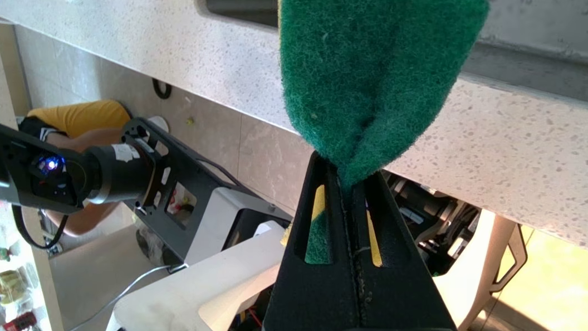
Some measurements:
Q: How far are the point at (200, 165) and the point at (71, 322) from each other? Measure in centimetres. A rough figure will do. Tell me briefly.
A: approx 147 cm
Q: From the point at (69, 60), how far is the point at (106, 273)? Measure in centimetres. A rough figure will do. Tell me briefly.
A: Around 157 cm, point to point.
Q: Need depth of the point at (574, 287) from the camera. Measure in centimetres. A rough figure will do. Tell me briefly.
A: It's about 102 cm away.
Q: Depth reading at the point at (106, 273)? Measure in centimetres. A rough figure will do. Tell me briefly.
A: Approximately 185 cm.
